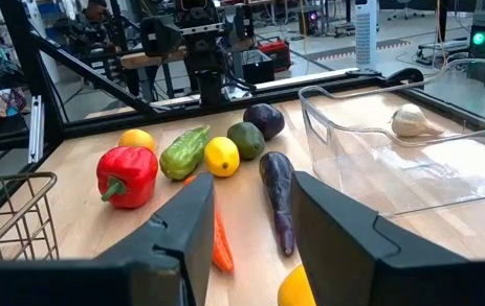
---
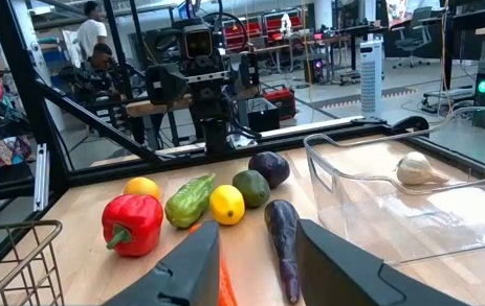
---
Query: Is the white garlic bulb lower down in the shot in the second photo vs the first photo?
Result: yes
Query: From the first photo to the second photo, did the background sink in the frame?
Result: yes
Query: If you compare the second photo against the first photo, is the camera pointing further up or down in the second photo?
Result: up
